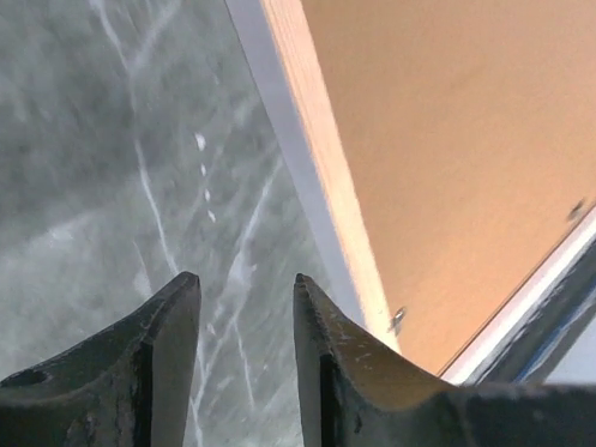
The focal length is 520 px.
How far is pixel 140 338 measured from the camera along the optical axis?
92mm

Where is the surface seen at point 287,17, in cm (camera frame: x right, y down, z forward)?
(-0.4, -6.8, 16.9)

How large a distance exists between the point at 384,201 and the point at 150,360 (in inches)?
7.11

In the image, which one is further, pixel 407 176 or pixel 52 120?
pixel 407 176

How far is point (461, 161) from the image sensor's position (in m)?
0.280

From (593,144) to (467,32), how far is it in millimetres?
196

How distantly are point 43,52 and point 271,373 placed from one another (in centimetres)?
17.8

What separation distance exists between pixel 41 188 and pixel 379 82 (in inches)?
5.50

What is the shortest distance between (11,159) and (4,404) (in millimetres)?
123

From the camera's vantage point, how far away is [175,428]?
0.107 meters

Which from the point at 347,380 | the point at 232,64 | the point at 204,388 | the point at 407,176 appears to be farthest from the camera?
the point at 407,176

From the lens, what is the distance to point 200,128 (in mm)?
180

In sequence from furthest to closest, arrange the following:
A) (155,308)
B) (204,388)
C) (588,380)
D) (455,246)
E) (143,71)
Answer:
(588,380) > (455,246) > (204,388) > (143,71) > (155,308)

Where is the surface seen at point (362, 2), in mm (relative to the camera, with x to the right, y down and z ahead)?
(24, -84, 199)

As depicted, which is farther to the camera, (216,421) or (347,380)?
(216,421)

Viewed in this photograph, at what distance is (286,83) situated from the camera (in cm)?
18.9

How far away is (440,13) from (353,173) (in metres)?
0.081

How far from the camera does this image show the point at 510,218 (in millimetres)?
343

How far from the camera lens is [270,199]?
0.701 ft

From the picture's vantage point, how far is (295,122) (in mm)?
201

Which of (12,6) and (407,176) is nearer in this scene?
(12,6)

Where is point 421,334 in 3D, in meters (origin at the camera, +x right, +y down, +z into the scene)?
(0.074, 0.067, 0.316)

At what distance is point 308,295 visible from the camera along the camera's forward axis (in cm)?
12.0
